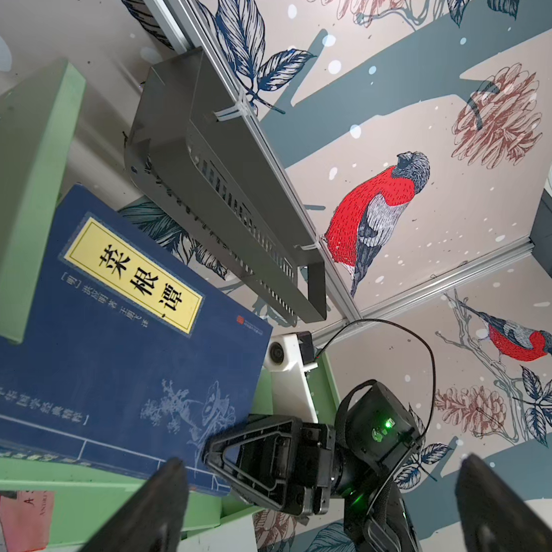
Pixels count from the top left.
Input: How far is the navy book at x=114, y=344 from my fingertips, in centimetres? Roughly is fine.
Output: Looks like 17 centimetres.
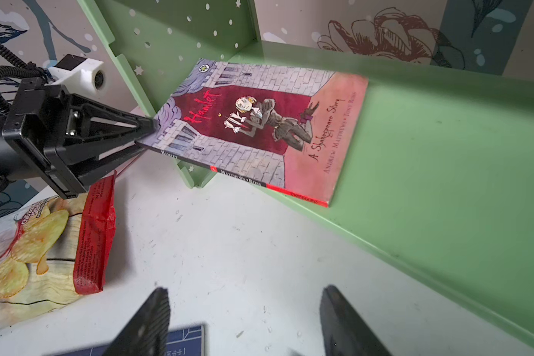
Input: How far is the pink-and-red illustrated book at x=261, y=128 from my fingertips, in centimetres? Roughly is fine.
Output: Looks like 16 centimetres.
